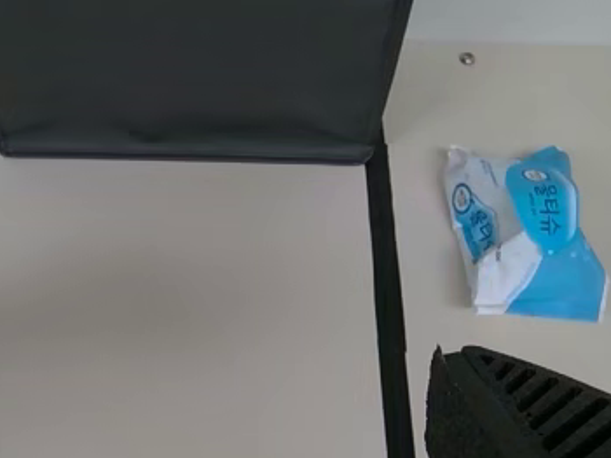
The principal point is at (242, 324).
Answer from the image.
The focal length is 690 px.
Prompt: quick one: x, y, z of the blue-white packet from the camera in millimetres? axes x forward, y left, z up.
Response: (449, -189, 42)

